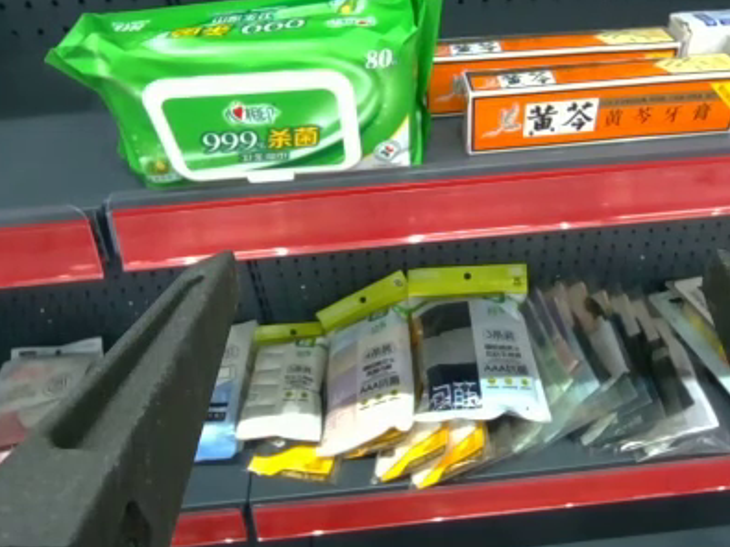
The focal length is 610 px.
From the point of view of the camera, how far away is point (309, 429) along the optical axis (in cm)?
71.5

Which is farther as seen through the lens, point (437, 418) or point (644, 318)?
point (644, 318)

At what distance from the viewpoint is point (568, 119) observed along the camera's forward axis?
40.2cm

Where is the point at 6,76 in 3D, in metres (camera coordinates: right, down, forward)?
(-0.321, -0.177, 0.589)

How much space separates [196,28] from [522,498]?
1.859 ft

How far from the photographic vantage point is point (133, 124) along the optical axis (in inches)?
14.70

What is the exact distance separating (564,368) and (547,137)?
0.387 m

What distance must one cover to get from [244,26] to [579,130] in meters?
0.222

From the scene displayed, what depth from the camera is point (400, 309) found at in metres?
0.757

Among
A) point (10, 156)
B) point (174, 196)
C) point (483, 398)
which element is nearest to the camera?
point (174, 196)

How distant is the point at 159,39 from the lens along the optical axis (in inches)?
13.83

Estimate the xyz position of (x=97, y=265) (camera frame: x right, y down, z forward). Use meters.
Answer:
(-0.176, -0.005, 0.423)

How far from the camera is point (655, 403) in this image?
0.681 m

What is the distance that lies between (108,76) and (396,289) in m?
0.485

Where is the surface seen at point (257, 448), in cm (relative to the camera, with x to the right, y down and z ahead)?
(-12.7, 20.9, 73.8)

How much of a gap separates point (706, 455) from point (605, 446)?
0.367 ft

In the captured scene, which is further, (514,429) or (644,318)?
(644,318)

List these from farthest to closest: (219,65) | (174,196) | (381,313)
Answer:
(381,313), (174,196), (219,65)

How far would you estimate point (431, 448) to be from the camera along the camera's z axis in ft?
2.181

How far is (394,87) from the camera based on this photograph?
0.353 metres

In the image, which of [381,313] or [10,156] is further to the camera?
[381,313]

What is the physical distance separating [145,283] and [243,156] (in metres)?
0.497

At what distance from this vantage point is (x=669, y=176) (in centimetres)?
39.9
